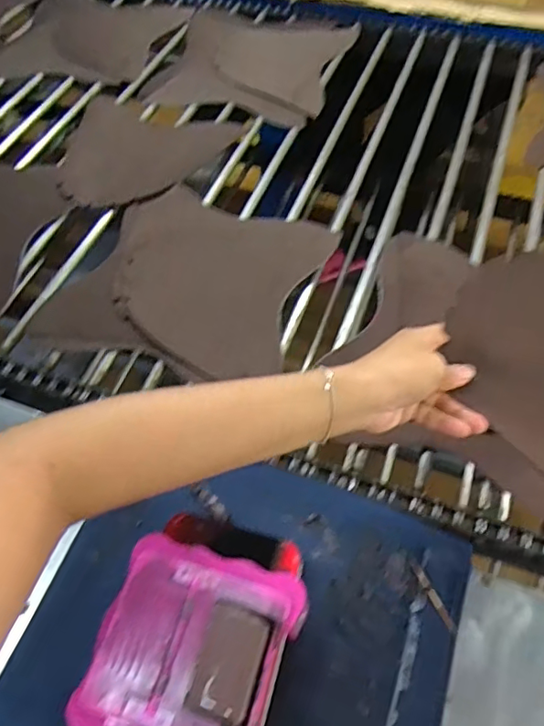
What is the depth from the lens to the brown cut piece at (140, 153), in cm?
80.5
